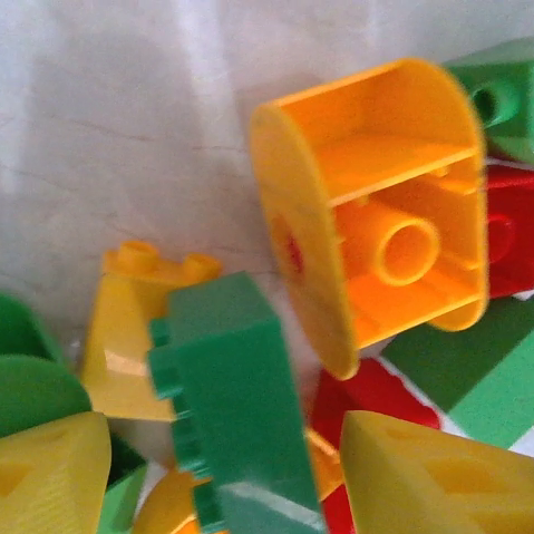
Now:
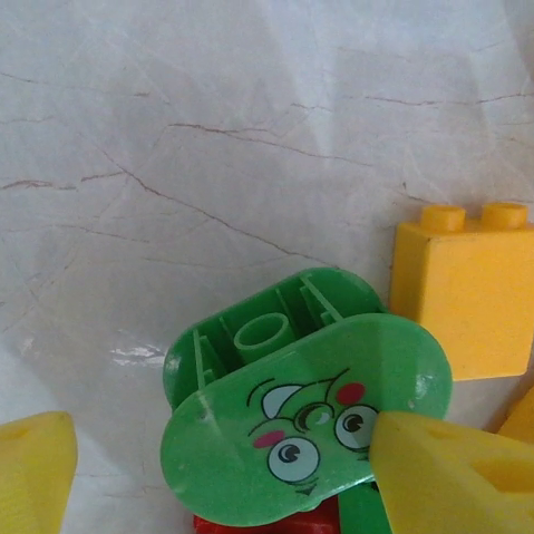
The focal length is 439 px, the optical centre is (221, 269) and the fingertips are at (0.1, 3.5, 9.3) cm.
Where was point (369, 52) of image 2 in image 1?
[75, 74]
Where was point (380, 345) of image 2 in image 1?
[3, 392]
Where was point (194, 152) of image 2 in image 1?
out of view
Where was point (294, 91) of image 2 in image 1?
out of view
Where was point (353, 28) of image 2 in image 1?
[55, 42]
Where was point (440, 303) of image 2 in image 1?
[108, 341]
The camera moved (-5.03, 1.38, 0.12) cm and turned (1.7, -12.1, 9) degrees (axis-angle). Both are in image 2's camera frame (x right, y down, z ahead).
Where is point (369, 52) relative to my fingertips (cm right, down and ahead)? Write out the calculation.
Match in image 1: (75, 74)
Lens distortion: small
Without the rotation = (75, 74) rotated by (-1.7, 12.1, -9) degrees = (148, 115)
Parallax in x = 148 - 369 = -221 px
Pixels from centre = 148 - 221 = -73 px
Depth = (focal length * move right - pixels from centre * move ahead) / parallax = (439 * (-5.03) - (-73) * 0.12) / (-221) = (-2208.17 - (-8.76)) / (-221) = -2199.41 / (-221) = 10.0 cm
Right of the camera = (x - centre x) * depth / focal length = (369 - 221) * 10.0 / 439 = 3.4 cm
Down from the camera = (y - centre y) * depth / focal length = (52 - 269) * 10.0 / 439 = -4.9 cm
Offset = (right, down, depth) - fingertips = (3.4, -4.9, 10.0) - (0.1, 3.5, 9.3) = (3.3, -8.4, 0.7) cm
Is that point where the fingertips would close? no
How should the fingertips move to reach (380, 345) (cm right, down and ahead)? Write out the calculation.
Match in image 1: (3, 392)
Lens distortion: small
Without the rotation = (3, 392) rotated by (-1.7, 12.1, -9) degrees = (128, 420)
Parallax in x = 128 - 380 = -252 px
Pixels from centre = 128 - 221 = -93 px
Depth = (focal length * move right - pixels from centre * move ahead) / parallax = (439 * (-5.03) - (-93) * 0.12) / (-252) = (-2208.17 - (-11.16)) / (-252) = -2197.01 / (-252) = 8.7 cm
Right of the camera = (x - centre x) * depth / focal length = (380 - 221) * 8.7 / 439 = 3.2 cm
Down from the camera = (y - centre y) * depth / focal length = (345 - 269) * 8.7 / 439 = 1.5 cm
Offset = (right, down, depth) - fingertips = (3.2, 1.5, 8.7) - (0.1, 3.5, 9.3) = (3.1, -2.0, -0.6) cm
Is that point where the fingertips would close? no
